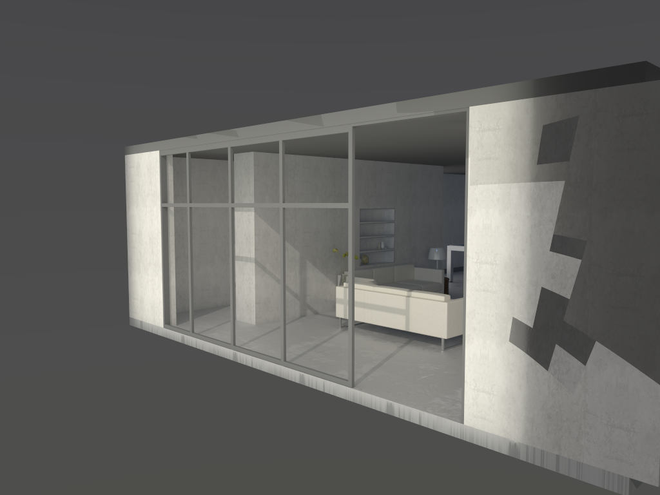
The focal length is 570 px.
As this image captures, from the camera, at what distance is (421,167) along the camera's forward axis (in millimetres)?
10864

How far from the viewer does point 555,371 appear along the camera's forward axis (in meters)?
4.00

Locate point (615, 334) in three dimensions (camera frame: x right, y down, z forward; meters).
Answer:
(1.84, 0.56, 3.70)

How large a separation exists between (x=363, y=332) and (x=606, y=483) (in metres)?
4.26

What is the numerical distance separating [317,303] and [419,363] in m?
3.13

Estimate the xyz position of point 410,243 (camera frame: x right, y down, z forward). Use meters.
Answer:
(1.52, -0.08, 10.76)

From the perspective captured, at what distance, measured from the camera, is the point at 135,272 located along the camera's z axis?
8.70 metres

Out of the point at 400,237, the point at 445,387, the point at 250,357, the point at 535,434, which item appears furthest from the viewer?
the point at 400,237

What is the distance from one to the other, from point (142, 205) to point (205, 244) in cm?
146

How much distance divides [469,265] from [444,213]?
1002 cm

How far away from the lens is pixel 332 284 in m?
9.39

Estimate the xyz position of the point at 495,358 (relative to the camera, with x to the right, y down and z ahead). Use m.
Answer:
(1.25, 0.84, 4.33)

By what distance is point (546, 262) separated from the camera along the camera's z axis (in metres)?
4.00

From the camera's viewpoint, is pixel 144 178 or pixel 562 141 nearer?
pixel 562 141

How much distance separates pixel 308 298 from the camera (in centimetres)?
903

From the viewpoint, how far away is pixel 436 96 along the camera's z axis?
4590 millimetres

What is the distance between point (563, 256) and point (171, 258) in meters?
5.75

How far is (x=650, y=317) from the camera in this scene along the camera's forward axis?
3.54m

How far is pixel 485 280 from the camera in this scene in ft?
14.3

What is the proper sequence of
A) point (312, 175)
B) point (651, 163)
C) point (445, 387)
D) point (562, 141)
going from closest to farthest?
point (651, 163) < point (562, 141) < point (445, 387) < point (312, 175)

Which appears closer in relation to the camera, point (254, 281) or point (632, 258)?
point (632, 258)

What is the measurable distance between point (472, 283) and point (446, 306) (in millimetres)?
2378

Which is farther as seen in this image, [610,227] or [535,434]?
[535,434]
